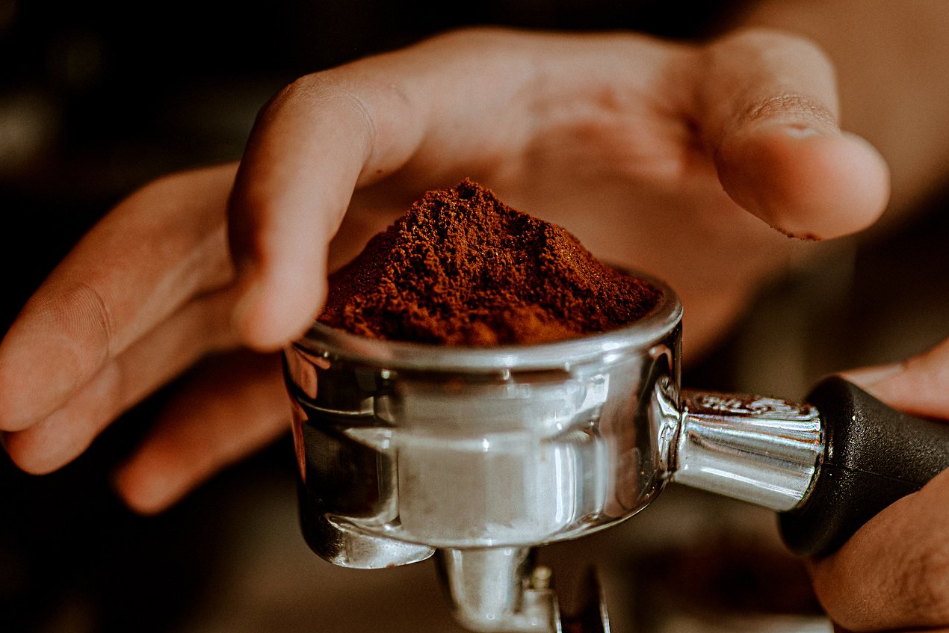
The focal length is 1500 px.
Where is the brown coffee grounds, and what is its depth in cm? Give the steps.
Location: (478, 280)
Edges: (337, 273), (657, 290)
Apparent size = √((657 - 337)² + (290 - 273)²) = 320 px
Real size ≈ 6.0 cm
Distance from the camera = focal length × real size / apparent size = 1500 × 6.0 / 320 = 28.1 cm
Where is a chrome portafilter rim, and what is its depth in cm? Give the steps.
Location: (501, 356)
Edges: (294, 346), (680, 323)
Apparent size = √((680 - 294)² + (346 - 323)²) = 387 px
Real size ≈ 6.8 cm
Distance from the camera = focal length × real size / apparent size = 1500 × 6.8 / 387 = 26.4 cm
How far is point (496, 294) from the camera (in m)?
0.28
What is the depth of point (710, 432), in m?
0.31
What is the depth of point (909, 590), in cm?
32.9
